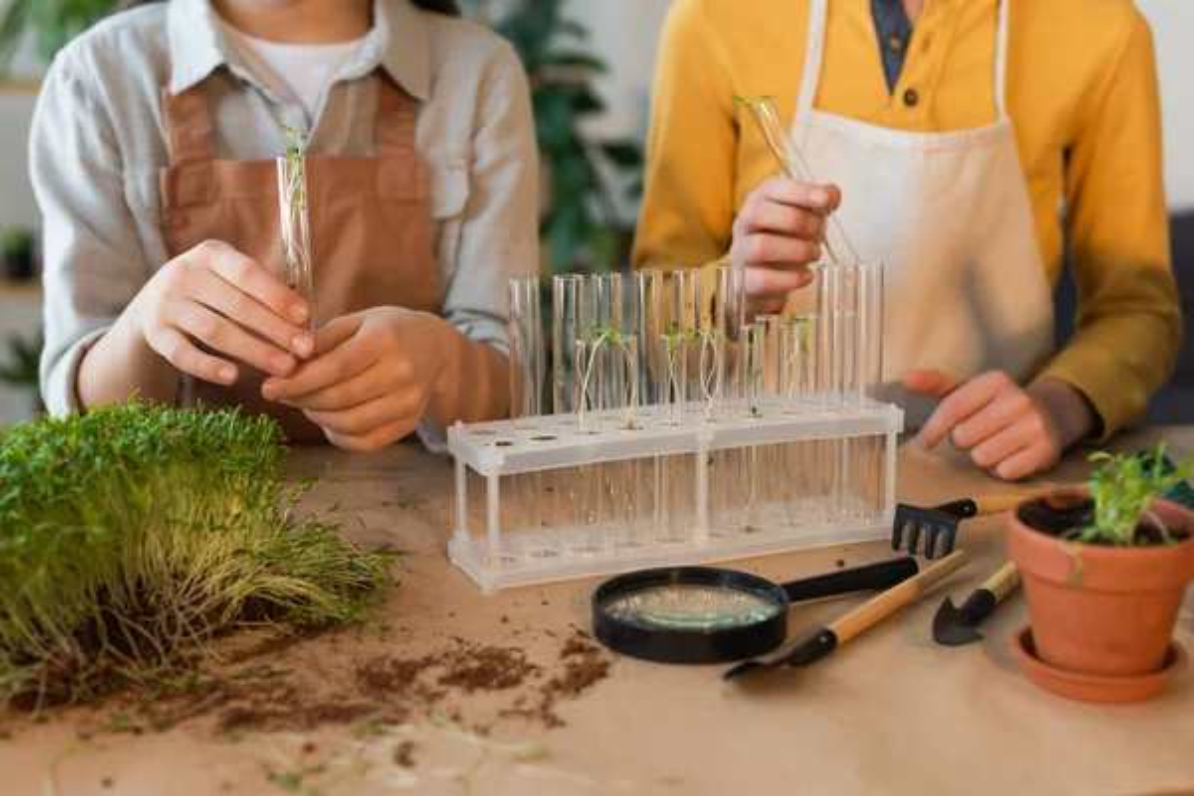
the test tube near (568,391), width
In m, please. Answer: 0.014 m
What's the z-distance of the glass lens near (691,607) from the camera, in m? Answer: 1.032 m
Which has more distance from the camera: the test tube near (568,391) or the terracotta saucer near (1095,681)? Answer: the test tube
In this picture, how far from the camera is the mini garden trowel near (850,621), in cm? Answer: 100.4 cm
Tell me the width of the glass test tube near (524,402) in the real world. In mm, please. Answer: 17 mm
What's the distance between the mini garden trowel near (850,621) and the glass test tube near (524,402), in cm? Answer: 23.4 cm
